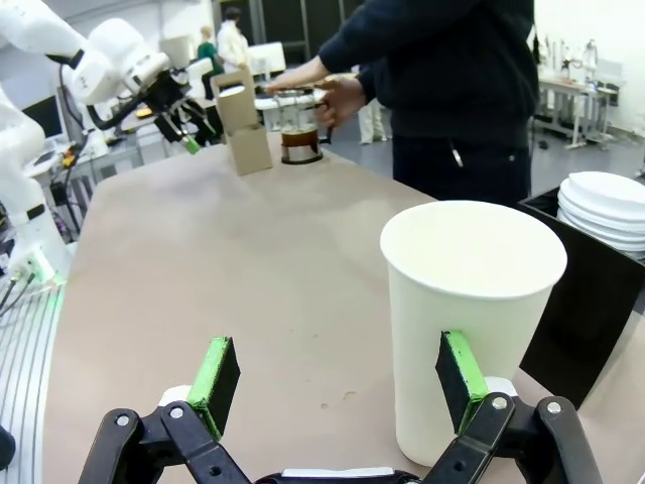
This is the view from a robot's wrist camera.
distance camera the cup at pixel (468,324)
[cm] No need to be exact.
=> about 14 cm
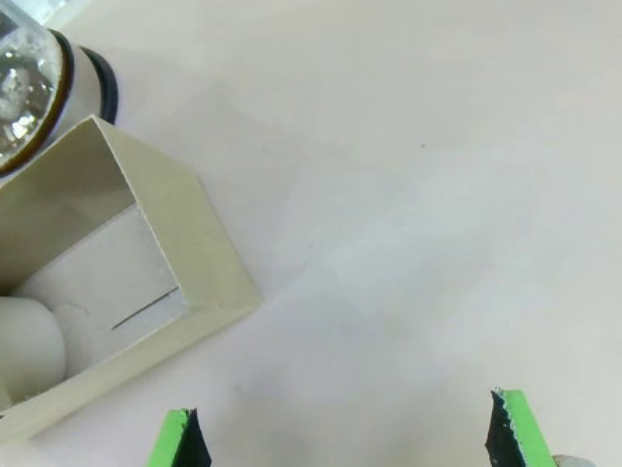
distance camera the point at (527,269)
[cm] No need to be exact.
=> about 23 cm
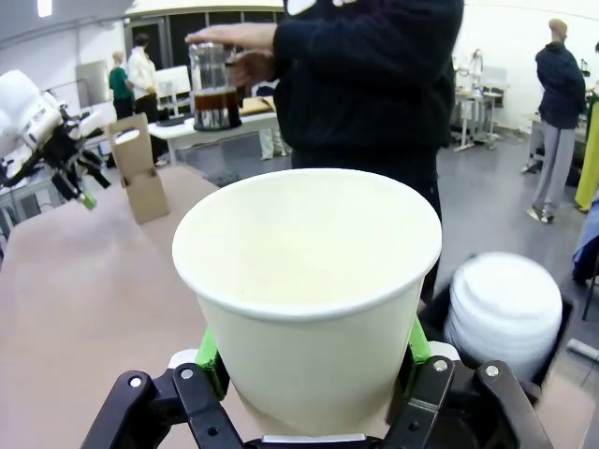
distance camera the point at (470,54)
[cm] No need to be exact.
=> about 410 cm
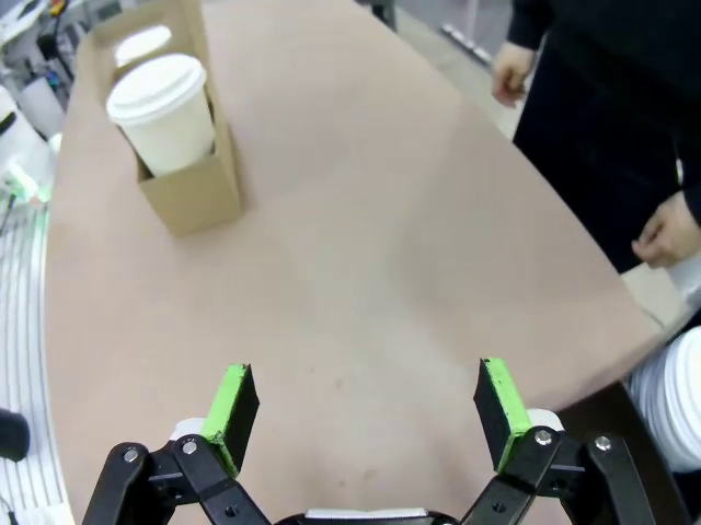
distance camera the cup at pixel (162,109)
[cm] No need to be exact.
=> about 27 cm
